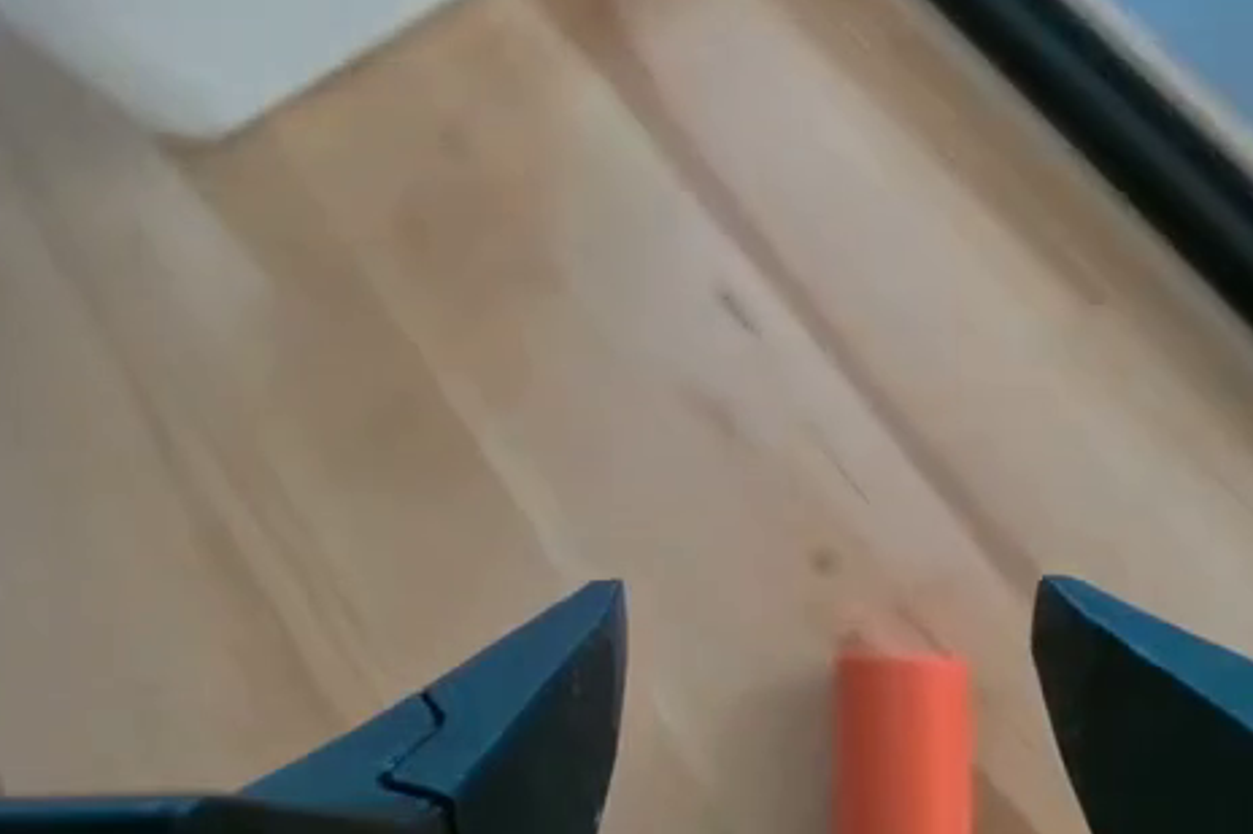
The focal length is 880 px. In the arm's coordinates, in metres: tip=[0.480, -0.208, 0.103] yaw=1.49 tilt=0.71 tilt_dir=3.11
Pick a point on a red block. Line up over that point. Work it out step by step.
Red block: at (903, 789)
Going straight down, the gripper lands at: (824, 689)
Offset right in the image ≈ 0.016 m
Offset up in the image ≈ -0.022 m
Image right, in the arm's axes = (cos(yaw), sin(yaw)) = (cos(1.49), sin(1.49)) = (0.081, 0.997)
Image up, in the arm's axes = (-sin(yaw), cos(yaw)) = (-0.997, 0.081)
Move = offset right * image right + offset up * image up = 0.016 * (0.081, 0.997) + (-0.022) * (-0.997, 0.081) = (0.023, 0.014) m
Goal = tip + move = (0.480, -0.208) + (0.023, 0.014) = (0.503, -0.194) m
Distance to move = sqrt(0.023^2 + 0.014^2) = 0.027 m
Already lined up (within 0.02 m)? 0.027 >= 0.02, so no
